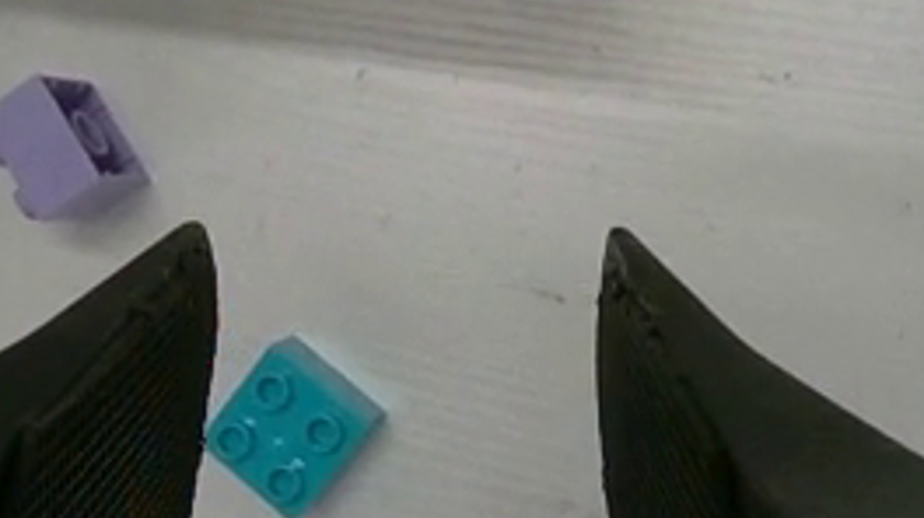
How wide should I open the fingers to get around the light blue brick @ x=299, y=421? approximately 32 millimetres
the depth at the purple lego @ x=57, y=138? approximately 337 millimetres
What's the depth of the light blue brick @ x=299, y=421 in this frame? approximately 337 millimetres
